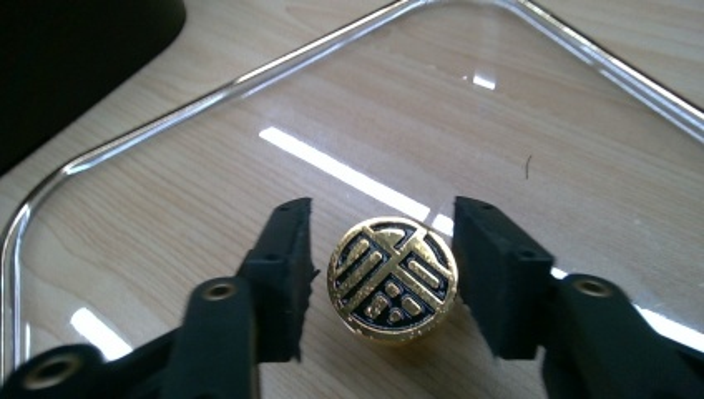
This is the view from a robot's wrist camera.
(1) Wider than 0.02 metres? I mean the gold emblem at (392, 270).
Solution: Yes.
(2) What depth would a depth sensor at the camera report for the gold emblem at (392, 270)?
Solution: 0.092 metres.
